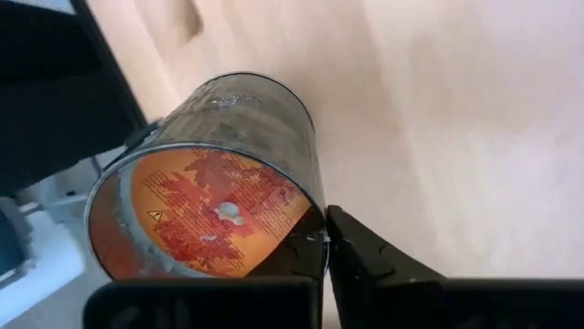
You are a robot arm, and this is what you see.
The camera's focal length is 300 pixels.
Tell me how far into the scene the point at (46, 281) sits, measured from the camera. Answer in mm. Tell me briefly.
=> The camera is 2066 millimetres from the point at (46, 281).
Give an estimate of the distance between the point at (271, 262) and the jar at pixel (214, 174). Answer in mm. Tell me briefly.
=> 58 millimetres
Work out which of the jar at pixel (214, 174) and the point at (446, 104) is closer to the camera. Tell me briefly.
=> The jar at pixel (214, 174) is closest.
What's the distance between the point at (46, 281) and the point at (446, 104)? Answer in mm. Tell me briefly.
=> Estimated: 2770 millimetres.
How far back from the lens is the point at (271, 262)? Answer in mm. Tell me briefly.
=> I'd estimate 65 millimetres.
